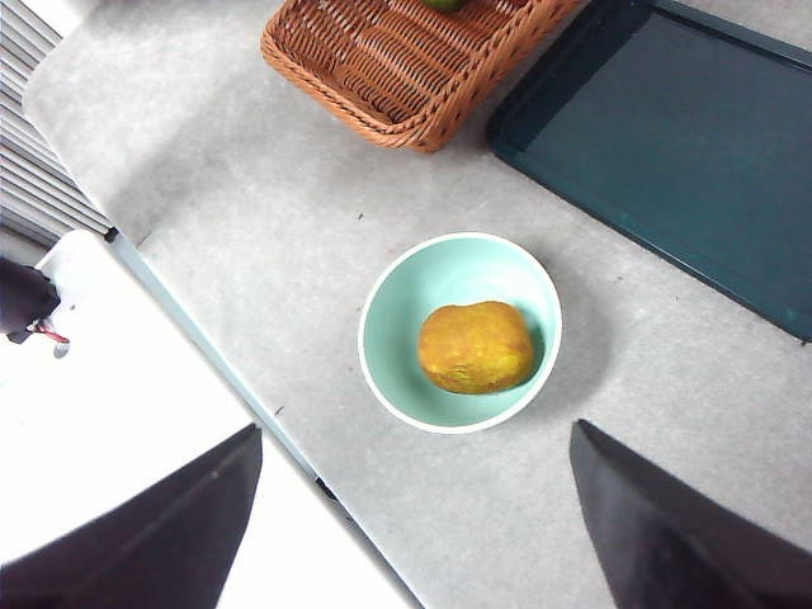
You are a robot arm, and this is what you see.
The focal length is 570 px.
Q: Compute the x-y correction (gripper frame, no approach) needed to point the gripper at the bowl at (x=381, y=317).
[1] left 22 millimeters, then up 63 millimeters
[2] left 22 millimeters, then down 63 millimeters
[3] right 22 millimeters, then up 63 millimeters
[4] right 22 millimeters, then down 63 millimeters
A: 2
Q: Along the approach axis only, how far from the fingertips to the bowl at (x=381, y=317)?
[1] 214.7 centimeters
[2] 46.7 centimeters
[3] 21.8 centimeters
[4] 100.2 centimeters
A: 3
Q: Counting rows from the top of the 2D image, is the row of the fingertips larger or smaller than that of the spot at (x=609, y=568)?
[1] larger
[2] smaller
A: 2
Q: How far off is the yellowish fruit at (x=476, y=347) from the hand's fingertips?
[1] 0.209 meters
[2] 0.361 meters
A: 1
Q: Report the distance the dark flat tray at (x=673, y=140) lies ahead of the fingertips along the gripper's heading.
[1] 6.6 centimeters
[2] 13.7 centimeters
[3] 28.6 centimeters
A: 3
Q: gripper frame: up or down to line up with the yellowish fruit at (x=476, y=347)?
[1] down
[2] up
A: 1
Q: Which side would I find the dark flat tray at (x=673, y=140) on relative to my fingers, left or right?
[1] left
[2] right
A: 2
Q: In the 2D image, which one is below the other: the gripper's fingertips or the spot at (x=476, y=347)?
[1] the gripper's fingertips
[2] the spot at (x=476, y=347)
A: 1
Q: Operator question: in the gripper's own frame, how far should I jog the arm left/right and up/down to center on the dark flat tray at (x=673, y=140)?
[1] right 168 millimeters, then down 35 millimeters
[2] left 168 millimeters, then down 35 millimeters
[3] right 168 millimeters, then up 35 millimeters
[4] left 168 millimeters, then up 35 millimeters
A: 3
